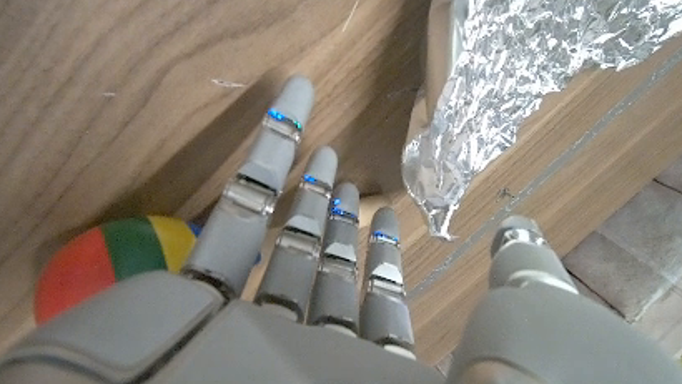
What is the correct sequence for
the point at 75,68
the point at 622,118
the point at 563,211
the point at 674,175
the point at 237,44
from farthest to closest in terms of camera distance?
the point at 674,175 > the point at 563,211 > the point at 622,118 > the point at 237,44 > the point at 75,68

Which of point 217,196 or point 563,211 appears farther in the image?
point 563,211

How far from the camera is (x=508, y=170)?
1.050 feet

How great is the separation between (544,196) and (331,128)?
0.29 meters

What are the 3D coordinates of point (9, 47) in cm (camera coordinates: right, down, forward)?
(-10.9, -4.3, 13.5)

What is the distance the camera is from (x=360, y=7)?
0.595 ft

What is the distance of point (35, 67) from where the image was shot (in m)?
0.14

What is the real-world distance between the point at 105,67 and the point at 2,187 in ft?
0.20

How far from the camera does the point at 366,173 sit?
241 mm

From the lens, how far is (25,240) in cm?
16.8

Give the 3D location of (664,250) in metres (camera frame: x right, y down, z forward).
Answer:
(0.458, 0.076, 0.493)

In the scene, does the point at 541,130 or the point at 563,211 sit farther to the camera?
the point at 563,211

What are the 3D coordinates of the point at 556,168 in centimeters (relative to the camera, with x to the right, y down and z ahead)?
(21.7, -2.0, 36.5)

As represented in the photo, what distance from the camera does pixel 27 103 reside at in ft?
0.47

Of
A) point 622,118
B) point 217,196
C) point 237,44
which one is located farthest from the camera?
point 622,118

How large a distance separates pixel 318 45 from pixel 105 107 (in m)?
0.09

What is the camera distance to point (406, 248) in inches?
12.24

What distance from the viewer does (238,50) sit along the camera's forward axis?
169mm

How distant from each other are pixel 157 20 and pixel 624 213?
25.37 inches

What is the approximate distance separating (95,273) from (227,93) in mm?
87

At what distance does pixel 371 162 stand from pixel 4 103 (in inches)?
6.63

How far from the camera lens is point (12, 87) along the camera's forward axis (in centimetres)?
14.0

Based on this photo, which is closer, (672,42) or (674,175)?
(672,42)
